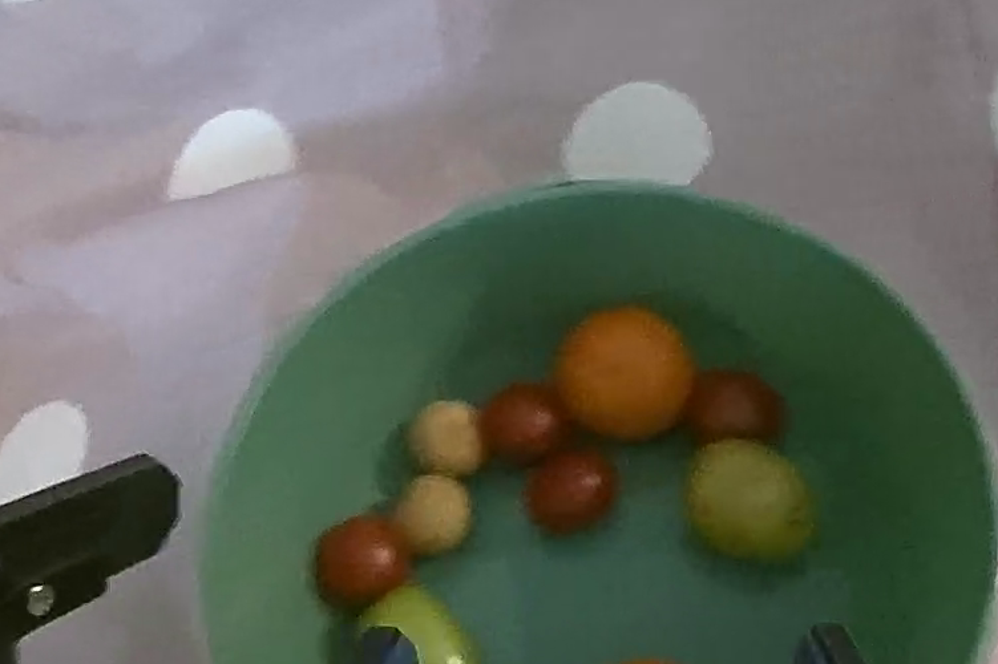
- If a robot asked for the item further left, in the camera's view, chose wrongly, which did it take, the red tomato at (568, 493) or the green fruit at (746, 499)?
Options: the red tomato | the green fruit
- the green fruit
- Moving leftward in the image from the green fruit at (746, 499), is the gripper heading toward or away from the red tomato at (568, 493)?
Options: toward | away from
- toward
